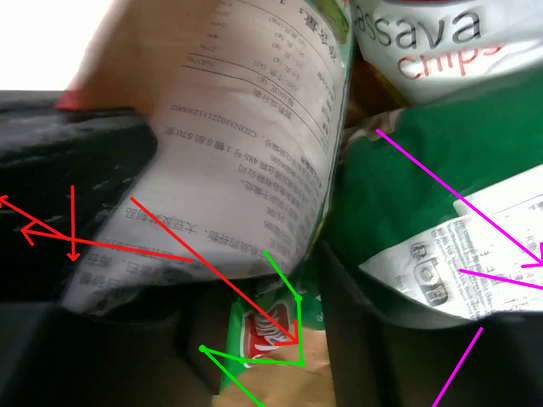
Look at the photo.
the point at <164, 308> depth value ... 7.5 cm.
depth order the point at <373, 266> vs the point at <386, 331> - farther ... The point at <373, 266>.
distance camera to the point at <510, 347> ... 3.2 cm.
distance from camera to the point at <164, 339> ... 6.2 cm.
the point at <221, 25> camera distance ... 10.1 cm.
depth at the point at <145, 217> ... 7.3 cm.
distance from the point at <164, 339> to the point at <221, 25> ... 9.0 cm.
